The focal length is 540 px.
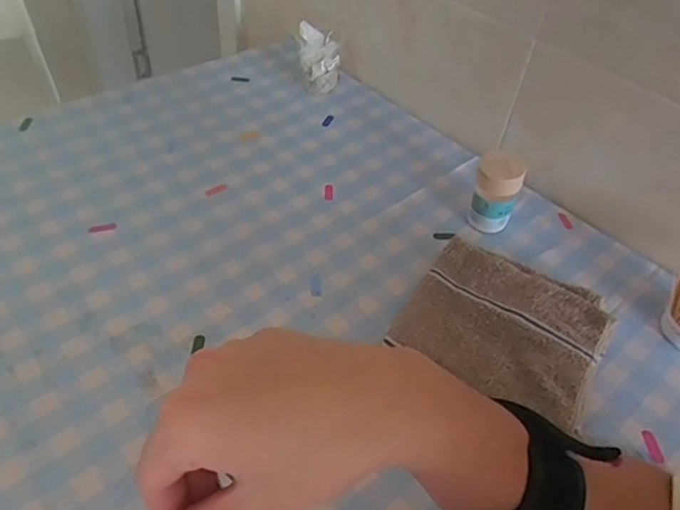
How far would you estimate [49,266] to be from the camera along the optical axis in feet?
1.785

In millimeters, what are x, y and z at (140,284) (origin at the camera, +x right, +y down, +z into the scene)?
(-201, 30, 545)

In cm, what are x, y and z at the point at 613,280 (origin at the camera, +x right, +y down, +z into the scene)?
(28.2, 2.7, 56.1)

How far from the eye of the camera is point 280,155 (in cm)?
70.1

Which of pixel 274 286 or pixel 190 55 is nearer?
pixel 274 286

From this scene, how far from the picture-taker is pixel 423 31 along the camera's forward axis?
0.693 metres

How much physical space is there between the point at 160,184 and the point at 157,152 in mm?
64

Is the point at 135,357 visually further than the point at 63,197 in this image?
No

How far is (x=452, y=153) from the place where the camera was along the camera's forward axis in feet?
2.327

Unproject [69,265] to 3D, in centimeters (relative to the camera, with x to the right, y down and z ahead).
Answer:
(-27.4, 1.0, 54.9)

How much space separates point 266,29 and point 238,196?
0.546 m

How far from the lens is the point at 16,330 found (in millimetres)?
488

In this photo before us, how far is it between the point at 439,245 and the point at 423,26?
0.976ft

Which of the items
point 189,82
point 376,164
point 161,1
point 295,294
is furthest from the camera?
point 161,1

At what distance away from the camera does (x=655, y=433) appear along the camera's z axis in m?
0.457

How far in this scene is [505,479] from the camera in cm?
24.7

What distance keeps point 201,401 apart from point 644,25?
48.2 centimetres

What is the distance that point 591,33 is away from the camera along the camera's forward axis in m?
0.530

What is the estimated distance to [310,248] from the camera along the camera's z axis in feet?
1.934

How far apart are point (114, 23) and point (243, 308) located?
4.792 feet

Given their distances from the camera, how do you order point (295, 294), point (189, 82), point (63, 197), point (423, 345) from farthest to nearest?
point (189, 82), point (63, 197), point (295, 294), point (423, 345)

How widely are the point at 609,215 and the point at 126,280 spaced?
0.574m

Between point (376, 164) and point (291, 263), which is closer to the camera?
point (291, 263)
